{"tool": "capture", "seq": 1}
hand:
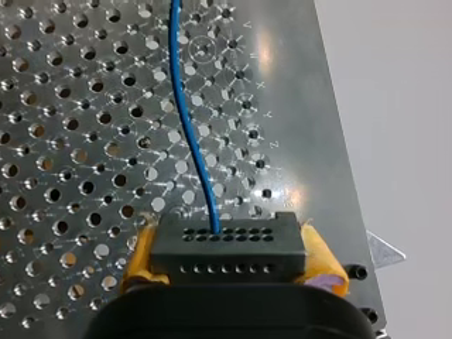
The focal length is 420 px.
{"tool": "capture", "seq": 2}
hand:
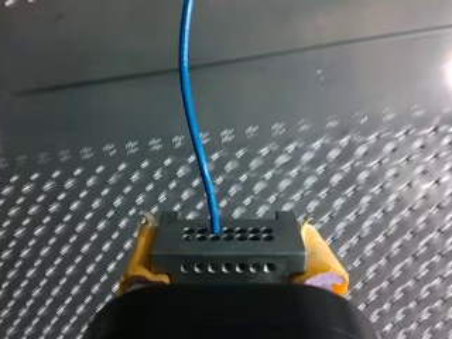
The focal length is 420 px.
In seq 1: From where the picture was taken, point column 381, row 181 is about 309 mm away.
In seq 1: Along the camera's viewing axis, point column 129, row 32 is 268 mm out.
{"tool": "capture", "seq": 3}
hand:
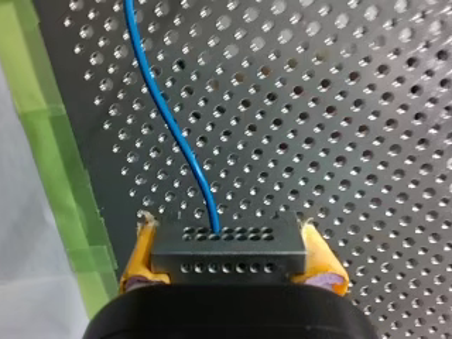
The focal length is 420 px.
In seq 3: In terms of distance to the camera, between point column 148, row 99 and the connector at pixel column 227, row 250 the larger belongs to point column 148, row 99.
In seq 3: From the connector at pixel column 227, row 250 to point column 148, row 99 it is 231 mm.
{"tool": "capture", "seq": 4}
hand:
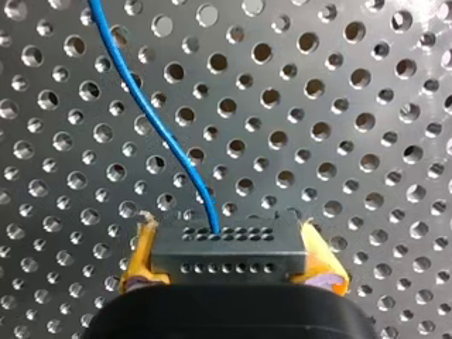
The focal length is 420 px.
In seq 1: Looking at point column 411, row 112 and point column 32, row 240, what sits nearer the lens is point column 32, row 240.
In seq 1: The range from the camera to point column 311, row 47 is 290 mm.
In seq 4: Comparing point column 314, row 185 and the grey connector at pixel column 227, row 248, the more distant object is point column 314, row 185.
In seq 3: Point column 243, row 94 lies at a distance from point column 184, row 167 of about 77 mm.
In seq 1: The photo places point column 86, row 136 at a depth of 261 mm.
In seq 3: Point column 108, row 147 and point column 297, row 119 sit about 153 mm from each other.
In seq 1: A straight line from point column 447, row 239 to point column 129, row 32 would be 269 mm long.
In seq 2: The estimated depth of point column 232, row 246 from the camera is 119 mm.
